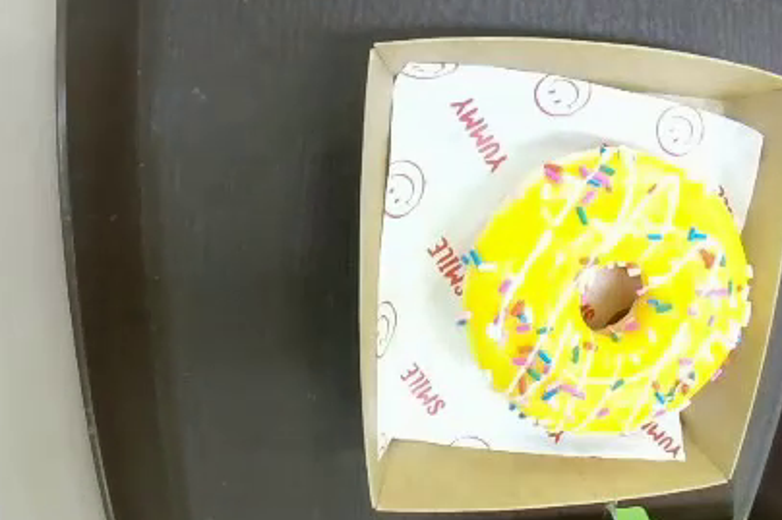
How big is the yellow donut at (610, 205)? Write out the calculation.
True size: about 8.9 cm
Opposite edges: (532, 416), (679, 171)
Size in pixels = sqrt((679 - 532)^2 + (416 - 171)^2) = 286 px
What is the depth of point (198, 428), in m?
0.25
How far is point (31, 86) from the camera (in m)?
0.20
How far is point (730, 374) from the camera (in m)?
0.24
